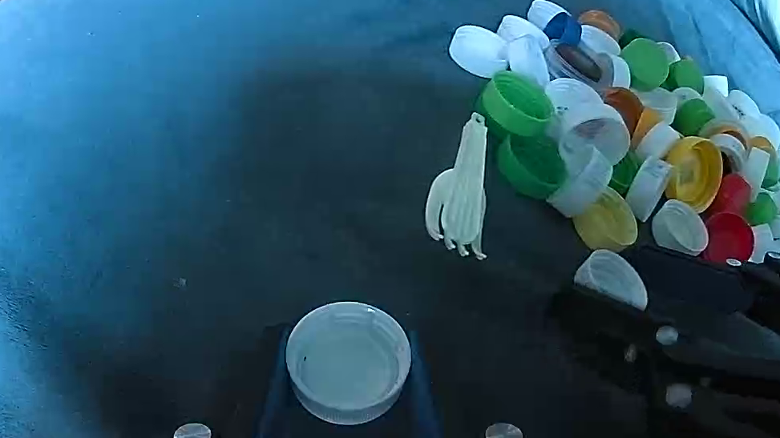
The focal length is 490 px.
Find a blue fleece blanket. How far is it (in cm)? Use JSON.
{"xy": [150, 62], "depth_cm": 17.5}
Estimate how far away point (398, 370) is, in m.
0.109
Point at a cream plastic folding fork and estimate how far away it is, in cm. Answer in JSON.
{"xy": [460, 190], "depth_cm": 16.4}
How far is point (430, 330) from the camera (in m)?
0.140
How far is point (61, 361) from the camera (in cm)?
10.9
